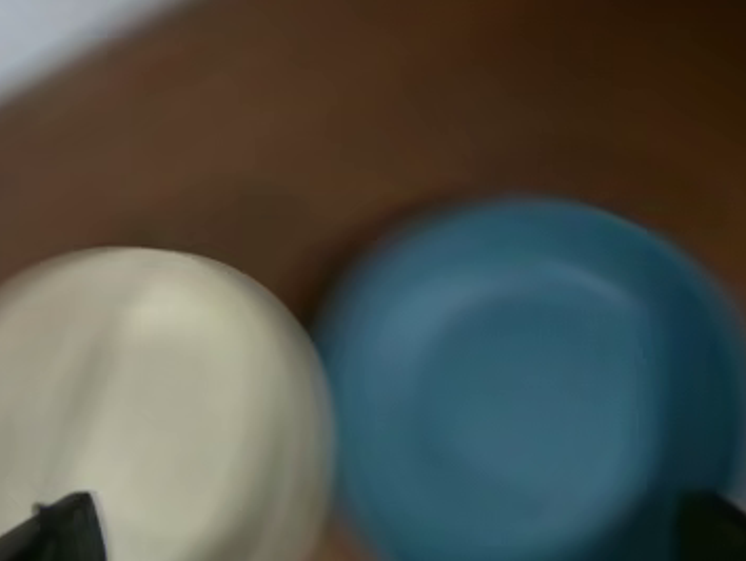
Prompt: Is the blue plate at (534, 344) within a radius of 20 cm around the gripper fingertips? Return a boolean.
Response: False

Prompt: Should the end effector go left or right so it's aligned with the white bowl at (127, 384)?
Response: Left.

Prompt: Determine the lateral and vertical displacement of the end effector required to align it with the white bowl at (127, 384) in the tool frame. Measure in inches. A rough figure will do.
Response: 6 in left, 6 in down.

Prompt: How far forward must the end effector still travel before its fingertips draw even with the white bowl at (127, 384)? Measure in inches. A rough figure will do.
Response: 10 in.

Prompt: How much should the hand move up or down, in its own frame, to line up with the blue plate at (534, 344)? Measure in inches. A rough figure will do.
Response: 4 in down.

